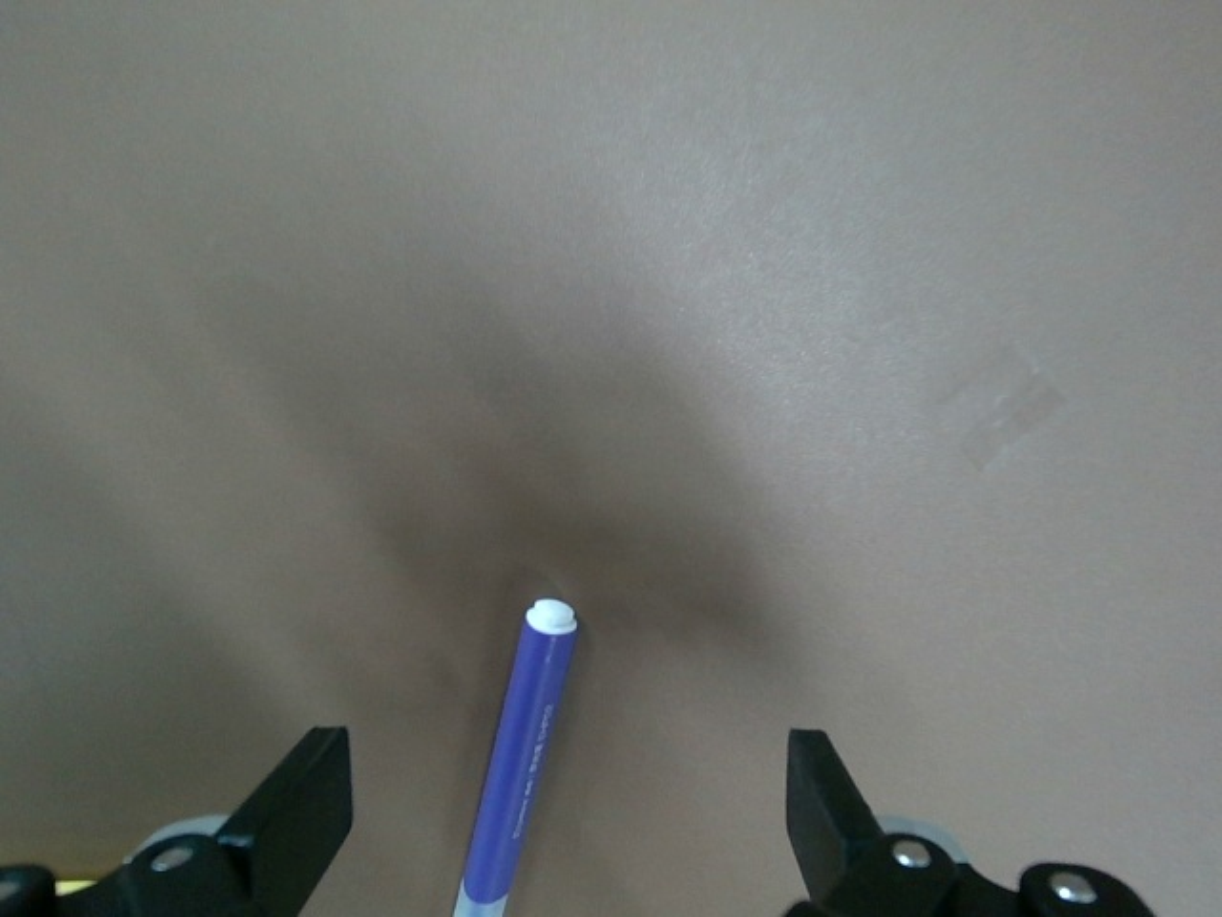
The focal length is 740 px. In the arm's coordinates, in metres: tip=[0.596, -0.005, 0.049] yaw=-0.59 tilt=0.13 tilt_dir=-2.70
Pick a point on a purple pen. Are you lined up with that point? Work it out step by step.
Purple pen: at (548, 631)
Where the gripper would land: (594, 638)
Offset right in the picture ≈ -0.012 m
Offset up in the picture ≈ 0.005 m
Picture right, in the arm's axes = (cos(yaw), sin(yaw)) = (cos(-0.59), sin(-0.59)) = (0.831, -0.556)
Picture up, in the arm's axes = (-sin(yaw), cos(yaw)) = (0.556, 0.831)
Move = offset right × picture right + offset up × picture up = -0.012 × (0.831, -0.556) + 0.005 × (0.556, 0.831) = (-0.007, 0.011) m
Target = tip + move = (0.596, -0.005) + (-0.007, 0.011) = (0.589, 0.006) m
Length of the move = √((-0.007)² + 0.011²) = 0.013 m
Lined up (within 0.02 m)? 0.013 < 0.02, so yes
